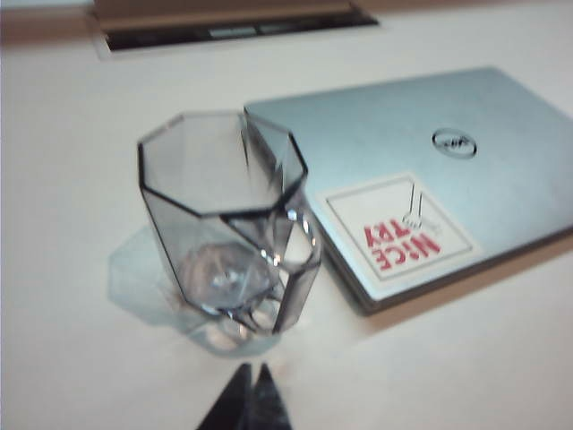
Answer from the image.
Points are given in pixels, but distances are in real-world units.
Please determine how far apart the point at (x=484, y=314) and the point at (x=221, y=151) are.
0.200m
Please tell me whether the point at (x=190, y=250) or the point at (x=484, y=314) is farther from the camera.
The point at (x=484, y=314)
Tell me the distance between the point at (x=486, y=178) and the point at (x=420, y=392).
0.191m
Measure the point at (x=233, y=78) to the point at (x=190, y=250), straight line.
0.305m
what is distance of the point at (x=420, y=392) to the camera
0.230m
